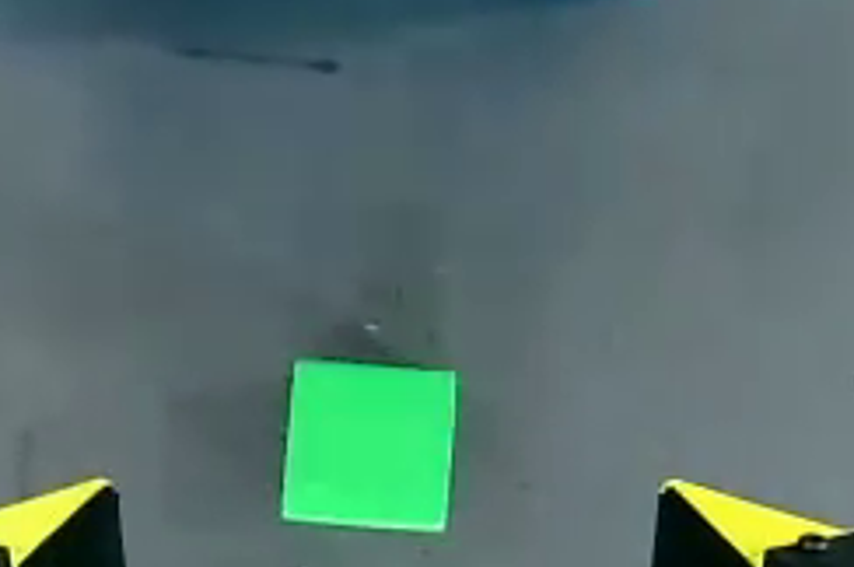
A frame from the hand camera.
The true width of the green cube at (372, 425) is 2.8 centimetres.
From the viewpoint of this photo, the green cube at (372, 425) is 12.6 centimetres away.
